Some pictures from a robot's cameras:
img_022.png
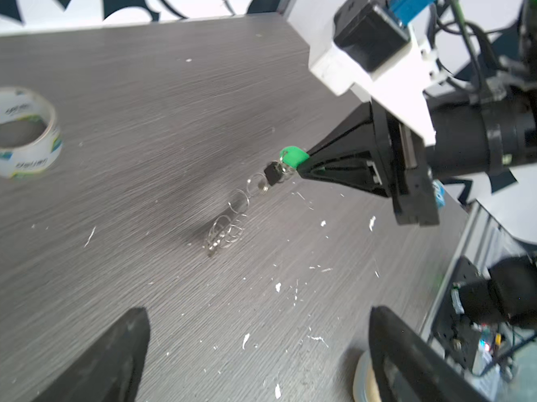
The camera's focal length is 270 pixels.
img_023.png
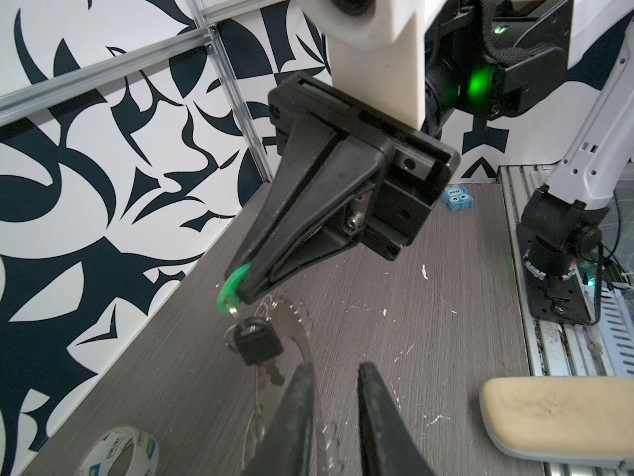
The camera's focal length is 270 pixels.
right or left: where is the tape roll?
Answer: left
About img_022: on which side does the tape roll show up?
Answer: left
